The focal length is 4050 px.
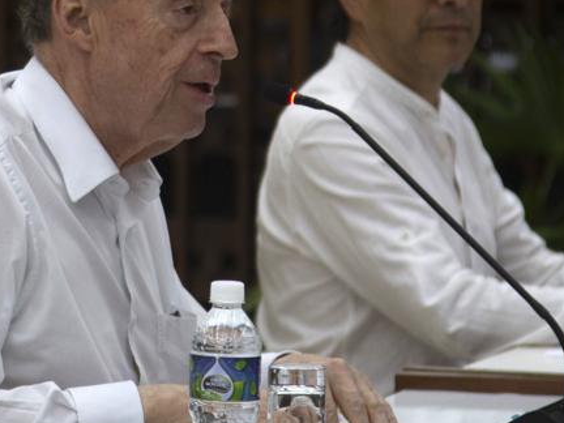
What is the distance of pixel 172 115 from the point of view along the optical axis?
470 centimetres

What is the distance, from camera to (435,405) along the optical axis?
16.7 feet

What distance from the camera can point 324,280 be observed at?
21.5ft

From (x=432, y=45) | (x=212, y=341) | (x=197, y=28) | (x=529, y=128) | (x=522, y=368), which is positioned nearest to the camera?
(x=212, y=341)

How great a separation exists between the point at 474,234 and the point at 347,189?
2.07 feet

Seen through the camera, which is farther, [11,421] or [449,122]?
[449,122]

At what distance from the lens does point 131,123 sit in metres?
4.67

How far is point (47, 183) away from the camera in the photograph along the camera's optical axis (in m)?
4.57

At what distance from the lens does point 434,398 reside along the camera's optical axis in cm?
521

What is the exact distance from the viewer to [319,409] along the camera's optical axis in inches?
157

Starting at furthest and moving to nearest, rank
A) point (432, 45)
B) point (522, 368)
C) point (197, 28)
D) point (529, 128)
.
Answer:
point (529, 128) → point (432, 45) → point (522, 368) → point (197, 28)

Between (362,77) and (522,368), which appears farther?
(362,77)

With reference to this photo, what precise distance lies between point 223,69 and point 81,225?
22.0 feet

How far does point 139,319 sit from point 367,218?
5.21 ft

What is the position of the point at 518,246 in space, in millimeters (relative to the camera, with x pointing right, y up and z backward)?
(431, -63, -7381)

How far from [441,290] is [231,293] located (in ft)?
7.44

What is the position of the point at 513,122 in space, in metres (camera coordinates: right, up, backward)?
(0.56, 0.21, -9.73)

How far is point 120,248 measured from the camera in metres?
4.73

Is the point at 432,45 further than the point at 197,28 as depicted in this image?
Yes

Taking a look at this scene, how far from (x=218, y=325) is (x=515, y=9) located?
703 cm

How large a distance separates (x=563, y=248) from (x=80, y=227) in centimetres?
521

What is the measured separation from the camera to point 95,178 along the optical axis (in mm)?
4597

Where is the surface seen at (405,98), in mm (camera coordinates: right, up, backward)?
(209, 191, -6855)
